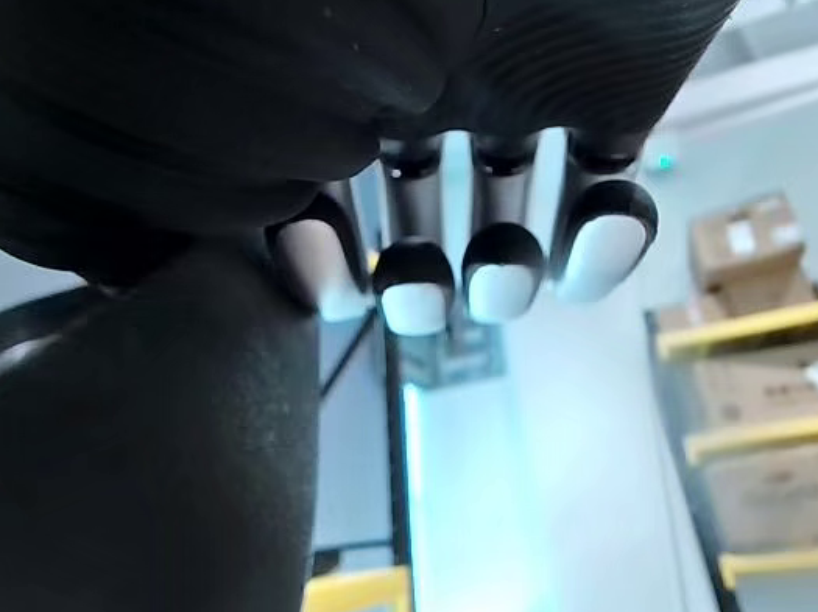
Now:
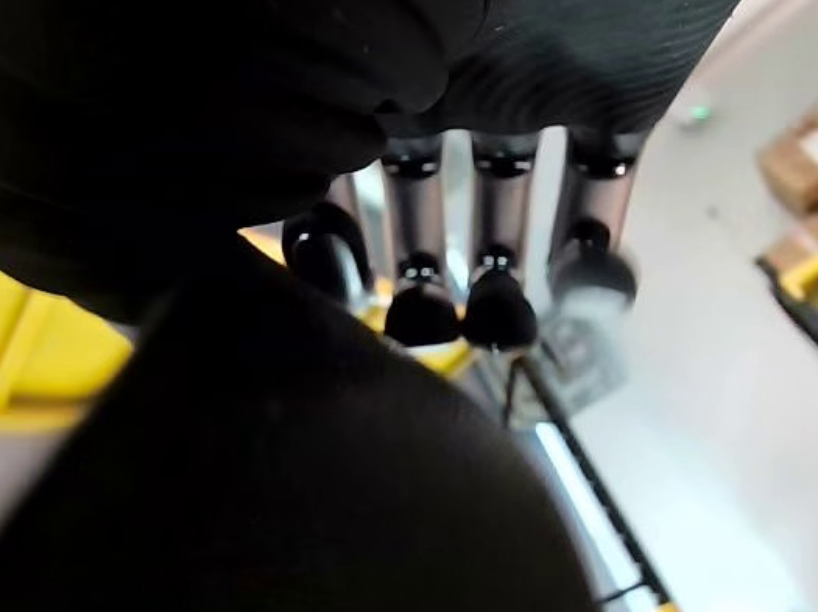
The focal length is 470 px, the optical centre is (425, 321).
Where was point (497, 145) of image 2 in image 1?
on the gripper
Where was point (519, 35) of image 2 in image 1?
on the gripper
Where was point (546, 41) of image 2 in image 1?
on the gripper
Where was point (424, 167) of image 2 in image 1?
on the gripper
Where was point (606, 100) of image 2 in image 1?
on the gripper
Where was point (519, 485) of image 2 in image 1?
on the gripper
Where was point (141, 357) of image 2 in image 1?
on the gripper
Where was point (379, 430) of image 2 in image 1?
on the gripper
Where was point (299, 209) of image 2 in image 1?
on the gripper
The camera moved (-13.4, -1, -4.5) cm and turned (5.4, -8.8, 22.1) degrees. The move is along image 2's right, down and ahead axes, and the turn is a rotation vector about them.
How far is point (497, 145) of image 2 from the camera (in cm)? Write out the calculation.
Match in image 1: it moves with the camera, so can't triangulate
Depth by eye ≈ 11.3 cm
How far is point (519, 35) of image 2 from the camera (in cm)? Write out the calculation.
Match in image 1: it moves with the camera, so can't triangulate
Depth by eye ≈ 6.6 cm
